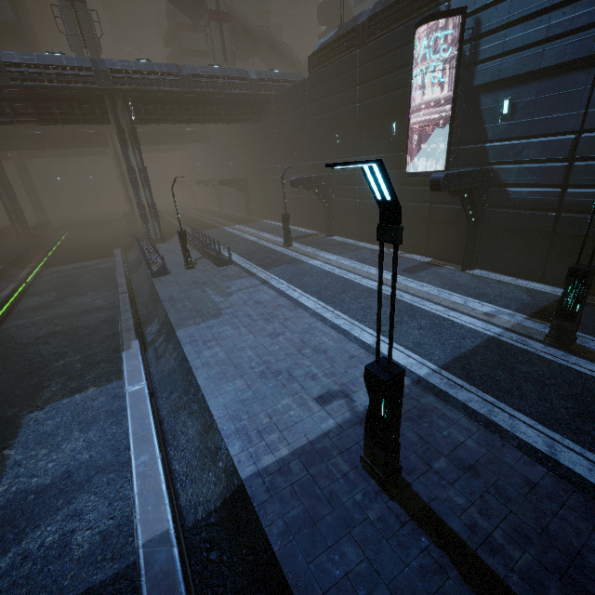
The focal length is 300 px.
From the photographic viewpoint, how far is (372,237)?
21.8 metres

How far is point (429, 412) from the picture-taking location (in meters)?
7.17

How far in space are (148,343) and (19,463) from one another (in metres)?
5.79

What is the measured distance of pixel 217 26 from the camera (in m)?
33.5

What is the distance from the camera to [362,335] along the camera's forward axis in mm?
10586

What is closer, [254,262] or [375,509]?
[375,509]

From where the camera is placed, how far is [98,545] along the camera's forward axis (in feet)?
20.0

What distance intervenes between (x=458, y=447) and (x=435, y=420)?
0.76m

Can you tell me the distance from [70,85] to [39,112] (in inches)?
117

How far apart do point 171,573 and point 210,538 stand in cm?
100

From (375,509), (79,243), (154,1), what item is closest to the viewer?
(375,509)

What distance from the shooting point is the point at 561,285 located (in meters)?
12.8

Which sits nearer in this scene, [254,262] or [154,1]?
[254,262]

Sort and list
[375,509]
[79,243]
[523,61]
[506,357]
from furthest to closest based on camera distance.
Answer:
[79,243]
[523,61]
[506,357]
[375,509]

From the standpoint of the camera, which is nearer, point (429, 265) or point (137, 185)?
point (429, 265)

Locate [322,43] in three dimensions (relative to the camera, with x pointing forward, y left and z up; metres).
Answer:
(21.52, -1.78, 18.39)

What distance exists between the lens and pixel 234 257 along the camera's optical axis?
2169 cm

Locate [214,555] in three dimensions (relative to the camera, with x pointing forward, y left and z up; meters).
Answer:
(5.60, 1.57, -4.86)

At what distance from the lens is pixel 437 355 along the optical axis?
9.16 m

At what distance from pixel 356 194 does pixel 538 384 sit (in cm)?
1719

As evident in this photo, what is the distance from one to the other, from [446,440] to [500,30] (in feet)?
52.8

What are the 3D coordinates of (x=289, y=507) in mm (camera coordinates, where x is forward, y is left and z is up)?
(5422, 144, -3821)

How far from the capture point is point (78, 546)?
609 cm
